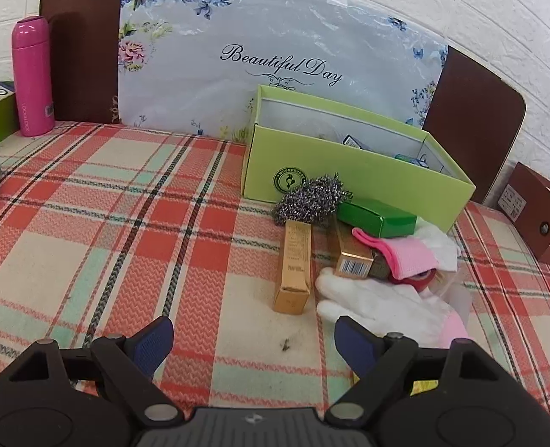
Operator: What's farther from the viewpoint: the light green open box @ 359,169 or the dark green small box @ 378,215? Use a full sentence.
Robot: Comparing how far the light green open box @ 359,169 and the dark green small box @ 378,215 are from the camera, the farther is the light green open box.
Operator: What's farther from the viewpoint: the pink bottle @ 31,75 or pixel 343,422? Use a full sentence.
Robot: Comparing how far the pink bottle @ 31,75 and pixel 343,422 are from the camera, the farther is the pink bottle @ 31,75.
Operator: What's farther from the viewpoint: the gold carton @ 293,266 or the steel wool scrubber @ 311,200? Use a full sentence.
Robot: Comparing how far the gold carton @ 293,266 and the steel wool scrubber @ 311,200 are from the camera, the farther is the steel wool scrubber.
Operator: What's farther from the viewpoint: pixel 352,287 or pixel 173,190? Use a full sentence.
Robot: Comparing how far pixel 352,287 and pixel 173,190 are from the camera, the farther is pixel 173,190.
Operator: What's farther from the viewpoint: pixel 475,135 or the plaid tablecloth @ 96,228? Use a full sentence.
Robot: Comparing how far pixel 475,135 and the plaid tablecloth @ 96,228 are from the camera, the farther is pixel 475,135.
